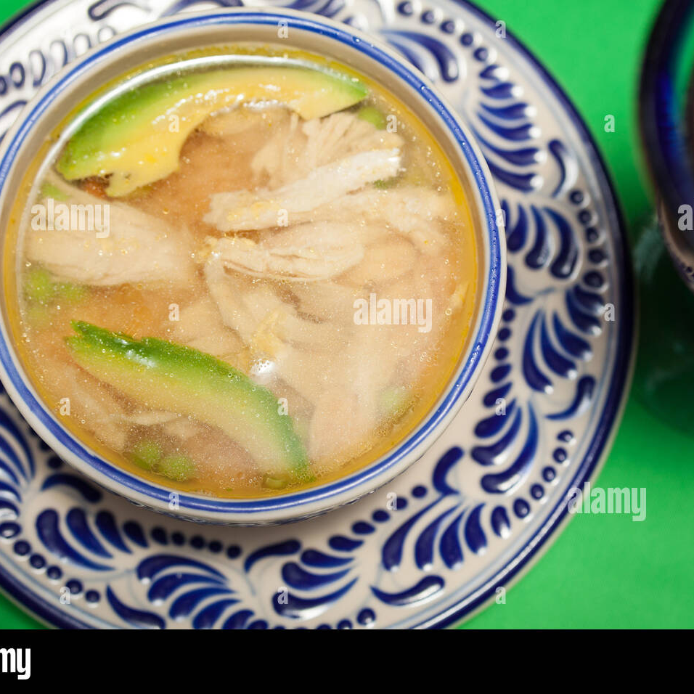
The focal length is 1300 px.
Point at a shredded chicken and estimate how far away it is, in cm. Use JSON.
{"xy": [299, 192], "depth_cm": 35.4}
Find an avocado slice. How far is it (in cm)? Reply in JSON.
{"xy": [181, 110], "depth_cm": 35.6}
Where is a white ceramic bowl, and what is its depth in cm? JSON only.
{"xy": [178, 43], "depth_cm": 35.1}
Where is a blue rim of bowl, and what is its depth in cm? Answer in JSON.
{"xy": [210, 501], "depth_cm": 32.8}
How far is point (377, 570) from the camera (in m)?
0.374
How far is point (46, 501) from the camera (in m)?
0.371
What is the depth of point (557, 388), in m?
0.379
